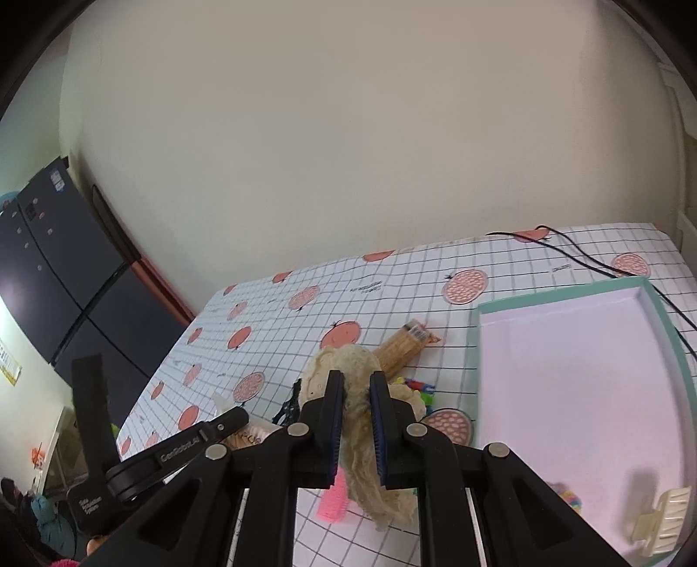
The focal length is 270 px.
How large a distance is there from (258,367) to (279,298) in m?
0.202

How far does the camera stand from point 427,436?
75mm

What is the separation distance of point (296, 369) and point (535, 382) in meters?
0.323

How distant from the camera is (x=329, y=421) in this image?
0.085m

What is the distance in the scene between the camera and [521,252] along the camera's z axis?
1.106 ft

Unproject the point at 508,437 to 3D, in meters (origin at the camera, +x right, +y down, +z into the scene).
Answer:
(0.136, 0.113, 0.186)

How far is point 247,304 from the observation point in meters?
0.682

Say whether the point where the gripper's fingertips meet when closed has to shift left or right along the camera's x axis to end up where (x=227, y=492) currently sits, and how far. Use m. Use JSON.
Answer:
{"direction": "left", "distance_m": 0.037}

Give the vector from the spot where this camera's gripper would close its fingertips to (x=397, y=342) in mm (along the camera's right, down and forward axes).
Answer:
(50, 3, 176)

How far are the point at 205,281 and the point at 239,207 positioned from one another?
57.0 cm

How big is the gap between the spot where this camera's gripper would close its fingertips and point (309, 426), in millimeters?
47

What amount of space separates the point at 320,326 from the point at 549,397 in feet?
1.156

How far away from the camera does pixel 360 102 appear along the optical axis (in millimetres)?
358

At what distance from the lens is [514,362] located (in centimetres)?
23.4

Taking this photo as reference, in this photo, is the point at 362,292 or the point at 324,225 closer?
the point at 362,292

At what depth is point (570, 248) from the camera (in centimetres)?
28.7

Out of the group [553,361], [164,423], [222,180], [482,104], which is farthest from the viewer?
[222,180]

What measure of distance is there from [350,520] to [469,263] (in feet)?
1.216

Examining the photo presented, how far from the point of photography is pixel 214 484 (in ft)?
0.172

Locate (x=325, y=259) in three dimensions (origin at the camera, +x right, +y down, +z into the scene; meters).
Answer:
(-0.070, -0.122, 0.673)

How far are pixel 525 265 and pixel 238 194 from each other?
0.676 meters

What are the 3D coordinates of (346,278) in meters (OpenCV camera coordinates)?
(-0.014, -0.057, 0.521)

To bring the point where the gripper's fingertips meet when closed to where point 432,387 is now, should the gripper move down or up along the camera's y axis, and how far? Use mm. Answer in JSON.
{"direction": "down", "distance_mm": 41}

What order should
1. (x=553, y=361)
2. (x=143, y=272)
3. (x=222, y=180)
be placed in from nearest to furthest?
(x=553, y=361)
(x=222, y=180)
(x=143, y=272)

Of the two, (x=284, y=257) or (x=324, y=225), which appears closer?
(x=324, y=225)

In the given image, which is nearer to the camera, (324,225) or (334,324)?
(334,324)

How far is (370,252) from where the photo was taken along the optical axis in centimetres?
59.6
